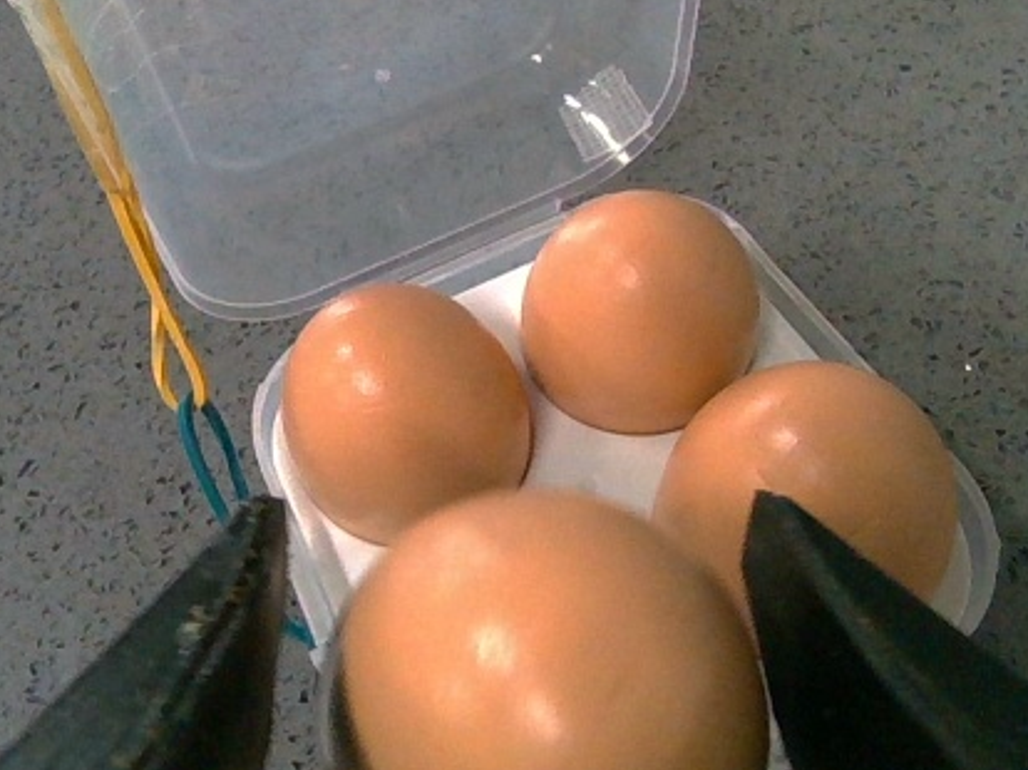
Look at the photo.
Q: Width of the egg at 641,301 please.
A: Approximately 0.041 meters
Q: Range to the egg at 641,301?
A: Approximately 0.163 meters
